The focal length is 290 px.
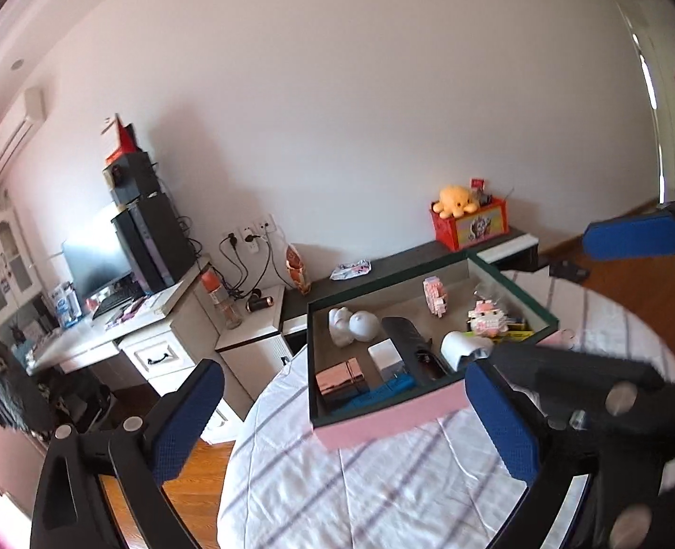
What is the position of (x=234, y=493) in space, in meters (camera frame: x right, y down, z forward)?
(-0.116, 0.243, 0.240)

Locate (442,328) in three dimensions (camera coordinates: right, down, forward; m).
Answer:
(0.146, 0.076, 0.383)

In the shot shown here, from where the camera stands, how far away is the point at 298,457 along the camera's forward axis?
0.896ft

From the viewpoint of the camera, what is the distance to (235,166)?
3.982 ft

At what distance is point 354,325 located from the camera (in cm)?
39.5

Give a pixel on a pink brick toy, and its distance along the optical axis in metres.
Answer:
[434, 294], 0.393 metres

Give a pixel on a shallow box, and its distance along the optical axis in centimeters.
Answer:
(396, 422), 26.0 centimeters

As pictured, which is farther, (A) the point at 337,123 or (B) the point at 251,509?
(A) the point at 337,123

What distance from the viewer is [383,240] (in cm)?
141.8

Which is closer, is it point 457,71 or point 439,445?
point 439,445

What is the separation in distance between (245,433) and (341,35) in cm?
149.0

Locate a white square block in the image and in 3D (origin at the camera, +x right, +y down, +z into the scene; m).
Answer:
[387,358], at (0.061, 0.101, 0.340)

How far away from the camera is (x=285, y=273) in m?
1.421

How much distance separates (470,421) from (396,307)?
245 mm

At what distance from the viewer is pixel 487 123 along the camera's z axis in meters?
1.218

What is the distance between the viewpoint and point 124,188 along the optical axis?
0.922 m

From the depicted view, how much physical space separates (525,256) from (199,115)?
1635 mm

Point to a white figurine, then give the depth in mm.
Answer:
(341,325), 398 mm

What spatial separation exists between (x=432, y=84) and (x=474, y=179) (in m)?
0.529

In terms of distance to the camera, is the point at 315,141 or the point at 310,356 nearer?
the point at 310,356

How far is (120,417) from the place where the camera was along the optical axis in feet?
4.691

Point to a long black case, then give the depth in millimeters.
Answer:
(408, 344), 336 millimeters

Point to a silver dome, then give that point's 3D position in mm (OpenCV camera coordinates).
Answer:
(366, 325), at (39, 69, 390)
